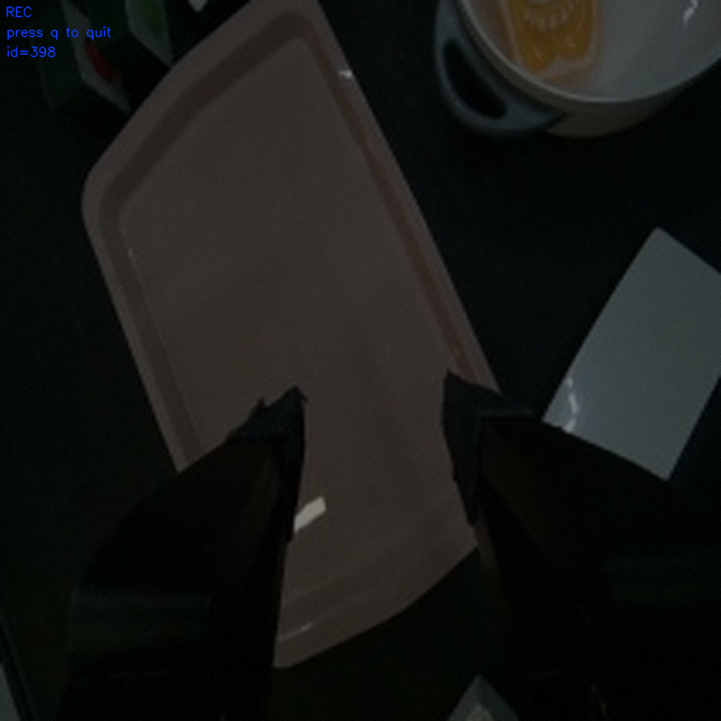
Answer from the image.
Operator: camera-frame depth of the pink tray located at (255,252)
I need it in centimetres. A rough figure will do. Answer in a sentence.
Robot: The pink tray located at (255,252) has a depth from the camera of 27cm.
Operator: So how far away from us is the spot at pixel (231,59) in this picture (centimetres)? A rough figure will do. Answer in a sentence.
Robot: The spot at pixel (231,59) lies at roughly 26cm from the camera.
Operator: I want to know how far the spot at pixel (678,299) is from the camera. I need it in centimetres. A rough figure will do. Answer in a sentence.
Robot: Seen from the camera, the spot at pixel (678,299) lies at a depth of 22cm.
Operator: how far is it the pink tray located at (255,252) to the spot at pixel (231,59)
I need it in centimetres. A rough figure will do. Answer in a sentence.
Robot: The real-world distance between the pink tray located at (255,252) and the spot at pixel (231,59) is approximately 7cm.
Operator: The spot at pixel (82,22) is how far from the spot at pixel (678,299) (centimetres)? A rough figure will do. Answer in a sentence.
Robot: The straight-line distance between the spot at pixel (678,299) and the spot at pixel (82,22) is 30cm.
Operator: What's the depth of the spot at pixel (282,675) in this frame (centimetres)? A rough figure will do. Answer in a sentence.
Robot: The distance between the lens and the spot at pixel (282,675) is 27cm.
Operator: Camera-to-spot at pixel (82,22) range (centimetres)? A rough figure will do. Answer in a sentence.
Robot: From where the picture was taken, the spot at pixel (82,22) is about 26cm away.
